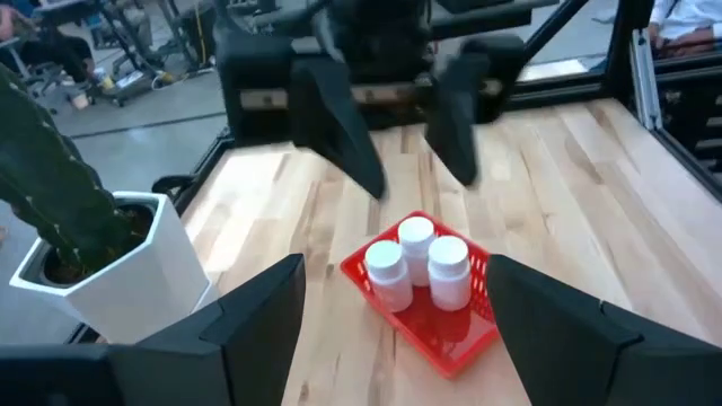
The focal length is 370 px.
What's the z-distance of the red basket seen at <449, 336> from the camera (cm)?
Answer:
Looks like 36 cm.
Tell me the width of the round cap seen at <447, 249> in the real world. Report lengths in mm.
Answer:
36 mm
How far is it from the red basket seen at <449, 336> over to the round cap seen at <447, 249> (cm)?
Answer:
About 9 cm.
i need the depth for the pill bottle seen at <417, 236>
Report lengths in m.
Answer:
Depth: 0.37 m.
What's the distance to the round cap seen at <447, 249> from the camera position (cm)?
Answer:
I'd say 36 cm.
